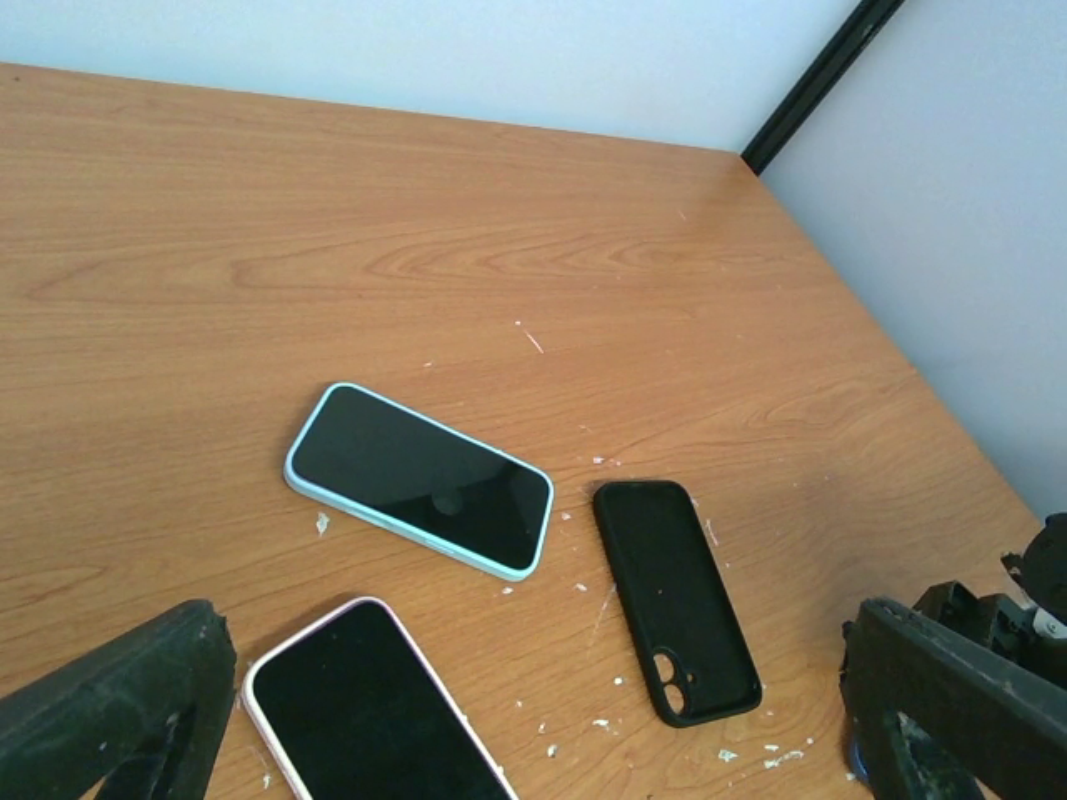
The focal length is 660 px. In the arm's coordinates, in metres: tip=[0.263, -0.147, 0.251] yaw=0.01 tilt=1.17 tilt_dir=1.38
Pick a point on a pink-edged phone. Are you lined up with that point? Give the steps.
Pink-edged phone: at (375, 707)
Where the gripper would land, going straight down: below the picture
Error right in the picture: about 0.024 m
Error up in the picture: about 0.049 m
Picture right, in the arm's axes = (cos(yaw), sin(yaw)) = (cos(0.01), sin(0.01)) = (1.000, 0.010)
Picture up, in the arm's axes = (-sin(yaw), cos(yaw)) = (-0.010, 1.000)
Move = error right * picture right + error up * picture up = 0.024 * (1.000, 0.010) + 0.049 * (-0.010, 1.000) = (0.024, 0.049) m
New position = tip + move = (0.263, -0.147) + (0.024, 0.049) = (0.287, -0.098) m
Length of the move = sqrt(0.024^2 + 0.049^2) = 0.055 m
Lined up (within 0.02 m)? 0.055 >= 0.02, so no
